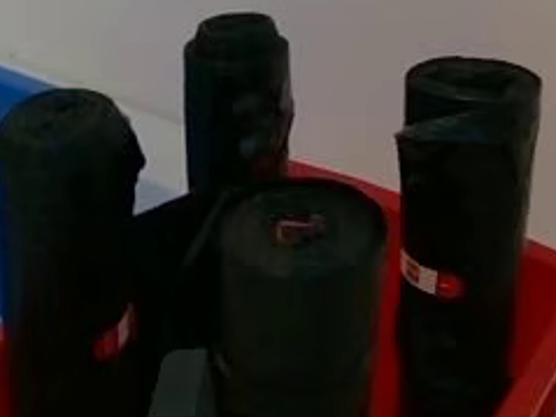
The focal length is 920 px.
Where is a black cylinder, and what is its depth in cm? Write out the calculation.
Pixel: (68, 159)
Endpoints: (3, 323), (133, 314)
Span in pixels = √((133 - 3)² + (323 - 314)²) = 130 px
True span ≈ 3.9 cm
Distance = focal length · true span / span in pixels = 920 · 3.9 / 130 = 27.6 cm
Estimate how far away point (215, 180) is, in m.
0.351
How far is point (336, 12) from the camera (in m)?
0.524
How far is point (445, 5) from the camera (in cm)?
48.6
